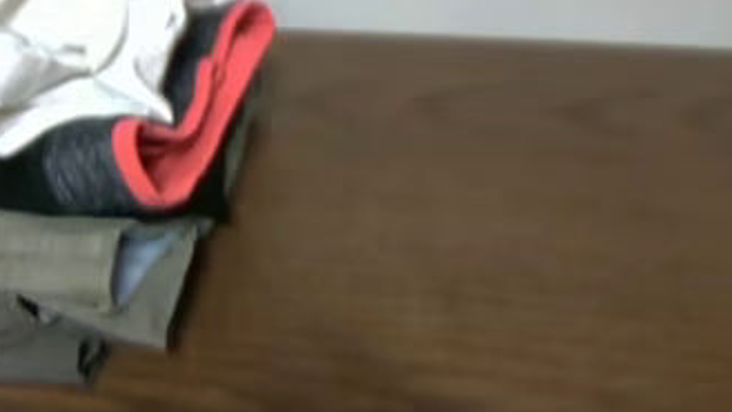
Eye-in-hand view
The surface at <624, 348> and the surface at <641, 108>: which of them is farther from the lens? -> the surface at <641, 108>
The surface at <130, 27> closer than 83 centimetres to the lens? -> yes
Depth of the surface at <552, 286> from the viewer? -> around 40.3 centimetres
Is the separation between the surface at <419, 352> and the camera under 70 centimetres? -> yes
Let me check the distance from the surface at <641, 108> to the surface at <99, 85>. -> around 38.3 centimetres
Checking: how far is the surface at <659, 315> from my camera right now? -> around 38.9 centimetres
So how far away from us is the surface at <99, 85> in this picture? -> around 35.7 centimetres
